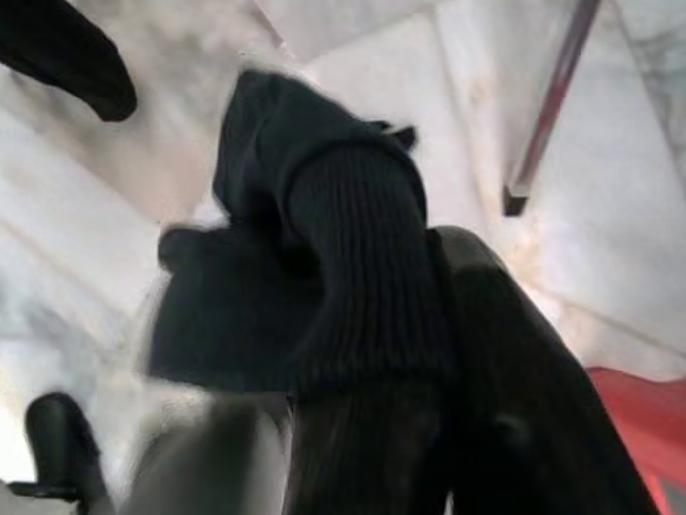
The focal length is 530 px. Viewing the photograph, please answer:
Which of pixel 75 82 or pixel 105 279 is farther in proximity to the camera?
pixel 105 279

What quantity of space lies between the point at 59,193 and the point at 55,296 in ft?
0.428

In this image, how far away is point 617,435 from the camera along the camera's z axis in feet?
0.230

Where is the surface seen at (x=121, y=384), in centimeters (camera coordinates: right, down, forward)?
(-27.1, 15.5, 64.7)

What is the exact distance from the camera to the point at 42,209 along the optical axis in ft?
2.177

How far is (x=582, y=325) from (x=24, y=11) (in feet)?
2.186

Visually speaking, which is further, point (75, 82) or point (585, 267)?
point (585, 267)

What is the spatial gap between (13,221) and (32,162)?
0.079 m

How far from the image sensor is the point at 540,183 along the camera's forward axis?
0.675 metres

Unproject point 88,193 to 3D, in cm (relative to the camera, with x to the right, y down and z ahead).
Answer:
(-32.5, -8.1, 66.6)

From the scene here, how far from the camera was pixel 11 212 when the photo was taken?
26.10 inches

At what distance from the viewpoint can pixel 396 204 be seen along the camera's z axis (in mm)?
72

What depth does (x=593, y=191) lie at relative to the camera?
26.67 inches

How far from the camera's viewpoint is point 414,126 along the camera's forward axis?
67.8 centimetres

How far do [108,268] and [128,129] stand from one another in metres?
0.181

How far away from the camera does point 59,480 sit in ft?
1.948

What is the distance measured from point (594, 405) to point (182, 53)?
720mm

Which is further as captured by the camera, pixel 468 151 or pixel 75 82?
pixel 468 151

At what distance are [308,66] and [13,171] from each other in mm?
404

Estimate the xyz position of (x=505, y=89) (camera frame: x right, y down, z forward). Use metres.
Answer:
(0.209, -0.217, 0.684)

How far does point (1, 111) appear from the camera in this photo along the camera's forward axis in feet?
2.211
